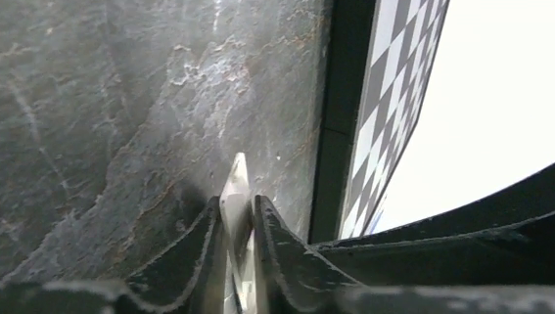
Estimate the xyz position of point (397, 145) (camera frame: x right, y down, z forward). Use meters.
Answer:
(0.117, -0.012, 0.426)

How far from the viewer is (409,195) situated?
0.647 m

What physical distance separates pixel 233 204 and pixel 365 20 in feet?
0.346

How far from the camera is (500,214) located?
139 millimetres

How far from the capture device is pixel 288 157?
207mm

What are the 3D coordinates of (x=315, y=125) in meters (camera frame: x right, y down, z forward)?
(0.020, -0.017, 0.233)

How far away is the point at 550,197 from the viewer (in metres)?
0.133

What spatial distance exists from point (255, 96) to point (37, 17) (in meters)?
0.093

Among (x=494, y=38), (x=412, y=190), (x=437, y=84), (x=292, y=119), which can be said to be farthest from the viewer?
(x=412, y=190)

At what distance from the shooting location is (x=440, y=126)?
583 mm

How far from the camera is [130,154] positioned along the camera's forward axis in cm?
10.2

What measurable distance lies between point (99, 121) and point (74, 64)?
1.5 centimetres

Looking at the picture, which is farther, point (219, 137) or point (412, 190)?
point (412, 190)

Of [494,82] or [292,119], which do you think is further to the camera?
[494,82]

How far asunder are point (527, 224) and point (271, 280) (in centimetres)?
8.5

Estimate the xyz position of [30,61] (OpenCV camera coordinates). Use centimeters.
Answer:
(-4.4, -1.7, 7.1)

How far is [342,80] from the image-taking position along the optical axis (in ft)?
0.707

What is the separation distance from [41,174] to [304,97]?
0.141m

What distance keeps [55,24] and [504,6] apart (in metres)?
0.538

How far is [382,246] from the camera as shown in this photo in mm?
145

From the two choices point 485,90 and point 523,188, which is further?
point 485,90

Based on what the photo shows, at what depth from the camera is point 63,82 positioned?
7.8 cm

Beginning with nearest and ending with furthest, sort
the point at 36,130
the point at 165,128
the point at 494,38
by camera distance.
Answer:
1. the point at 36,130
2. the point at 165,128
3. the point at 494,38
